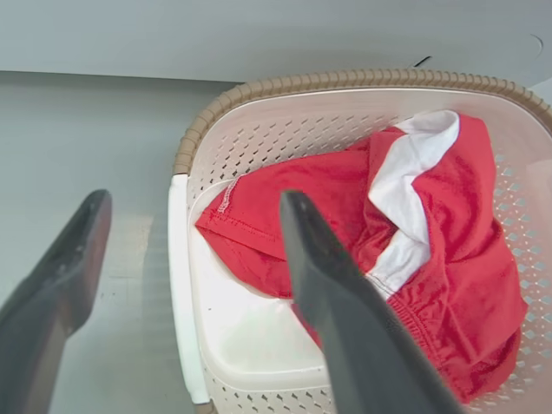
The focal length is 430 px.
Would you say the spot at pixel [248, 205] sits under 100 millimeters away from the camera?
No
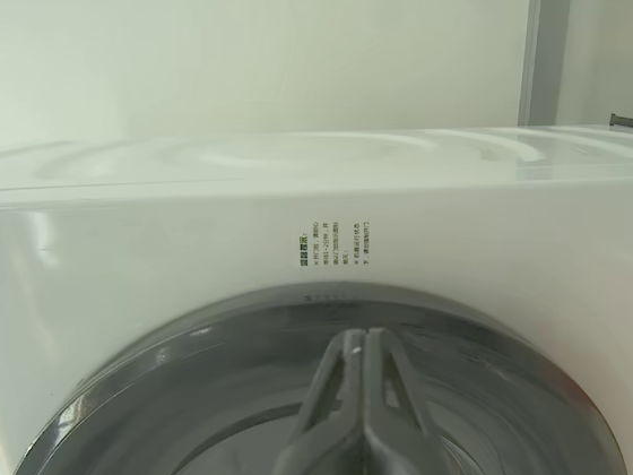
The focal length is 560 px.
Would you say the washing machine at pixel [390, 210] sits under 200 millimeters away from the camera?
No
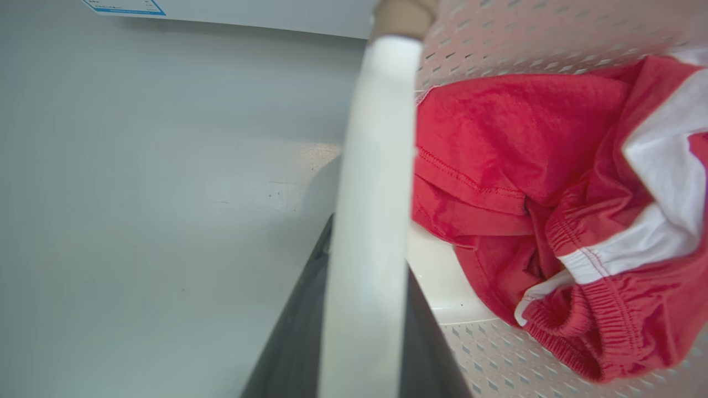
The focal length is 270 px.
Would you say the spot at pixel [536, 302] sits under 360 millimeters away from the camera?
Yes
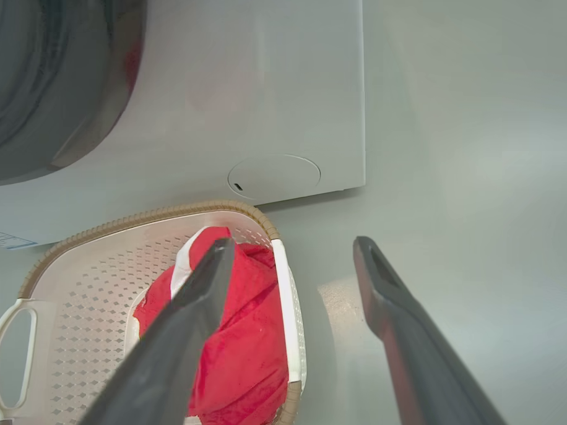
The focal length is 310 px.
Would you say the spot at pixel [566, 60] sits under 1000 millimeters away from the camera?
Yes
